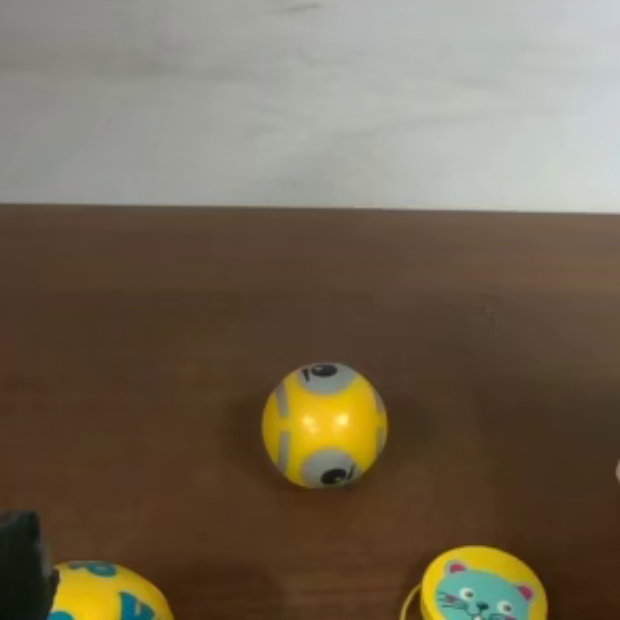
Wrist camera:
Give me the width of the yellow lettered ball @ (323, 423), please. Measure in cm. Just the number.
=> 5.7
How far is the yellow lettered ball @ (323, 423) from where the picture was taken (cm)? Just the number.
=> 30.5
